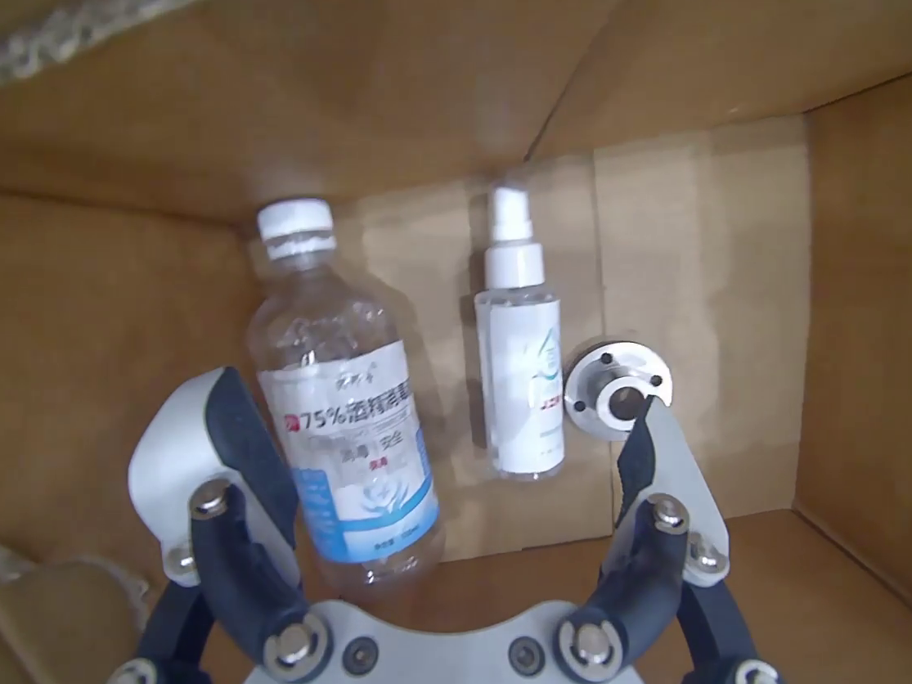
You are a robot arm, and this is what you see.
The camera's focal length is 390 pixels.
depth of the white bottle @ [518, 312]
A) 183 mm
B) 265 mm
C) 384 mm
A
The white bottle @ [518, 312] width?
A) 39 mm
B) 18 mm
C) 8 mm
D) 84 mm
A
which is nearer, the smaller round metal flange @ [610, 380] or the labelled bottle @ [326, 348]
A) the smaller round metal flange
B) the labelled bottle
B
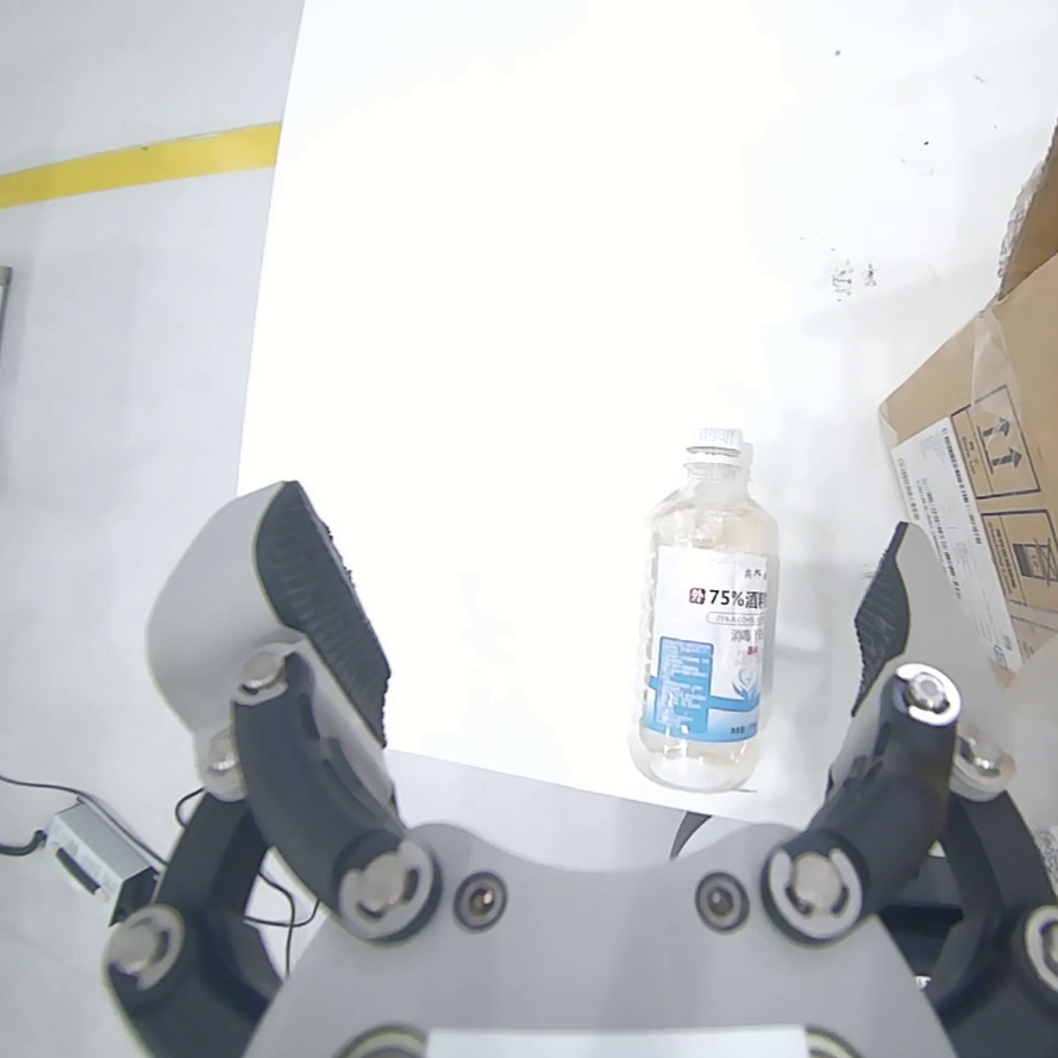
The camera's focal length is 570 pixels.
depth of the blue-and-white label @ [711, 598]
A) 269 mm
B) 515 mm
A
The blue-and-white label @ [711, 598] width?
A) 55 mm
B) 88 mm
A
